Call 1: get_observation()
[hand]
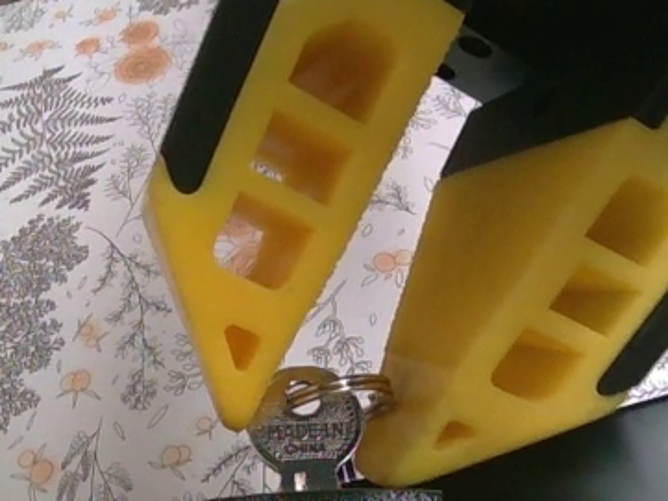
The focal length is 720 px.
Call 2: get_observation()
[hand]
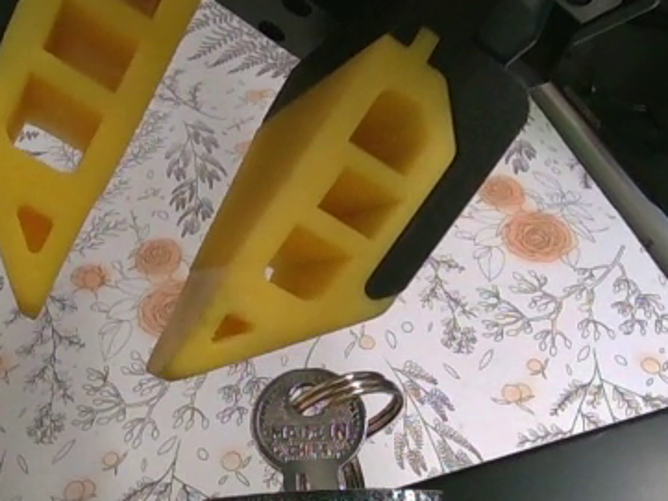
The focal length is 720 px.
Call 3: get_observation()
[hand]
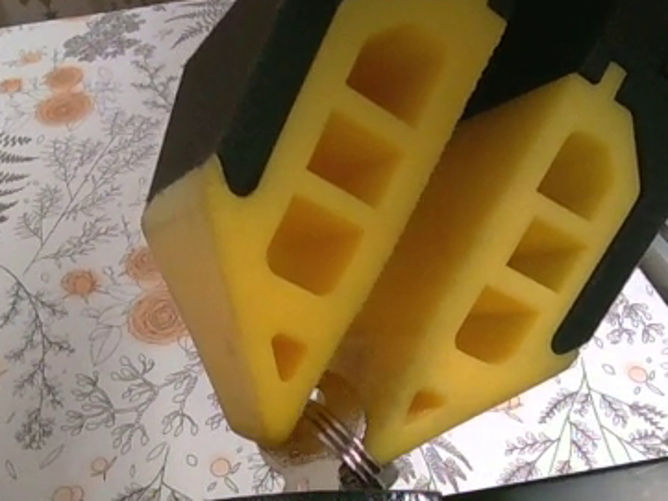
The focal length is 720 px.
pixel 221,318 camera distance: 90 mm
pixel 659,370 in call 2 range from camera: 341 mm
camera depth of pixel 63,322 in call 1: 368 mm
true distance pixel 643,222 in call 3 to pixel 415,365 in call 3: 39 mm
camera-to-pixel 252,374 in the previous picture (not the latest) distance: 345 mm
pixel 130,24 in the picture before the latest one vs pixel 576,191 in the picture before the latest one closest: pixel 130,24 in the picture before the latest one
